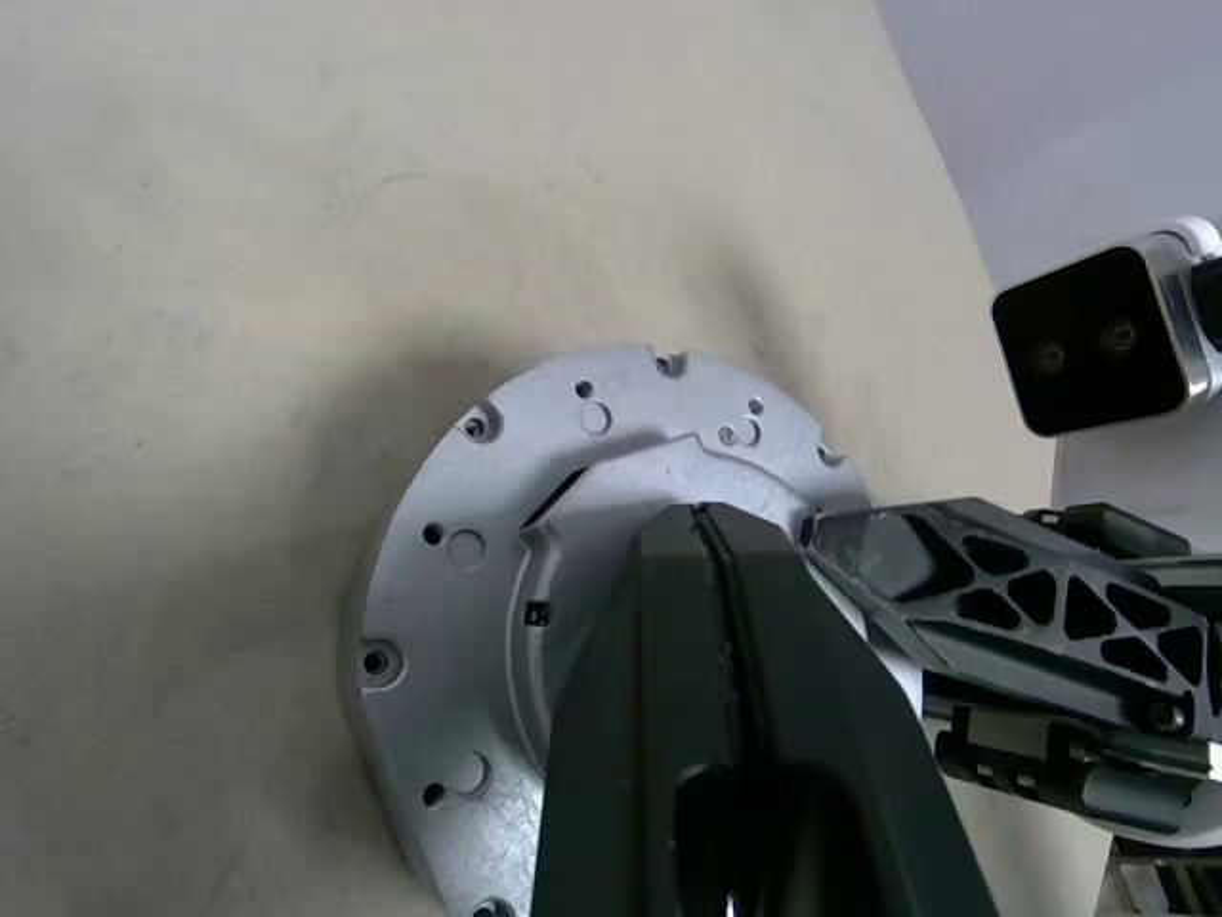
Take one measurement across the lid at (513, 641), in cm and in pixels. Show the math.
Actual size ≈ 8.9 cm
Endpoints: (383, 801), (737, 369)
Apparent size = √((737 − 383)² + (801 − 369)²) = 559 px
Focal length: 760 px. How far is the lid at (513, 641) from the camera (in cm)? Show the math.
Distance = focal length × actual size ÷ apparent size = 760 × 8.9 ÷ 559 = 12.1 cm
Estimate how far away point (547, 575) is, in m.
0.10
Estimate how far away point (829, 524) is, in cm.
12.5
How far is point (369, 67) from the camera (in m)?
0.16
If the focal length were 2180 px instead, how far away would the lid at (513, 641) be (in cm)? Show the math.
Distance = focal length × actual size ÷ apparent size = 2180 × 8.9 ÷ 559 = 34.7 cm
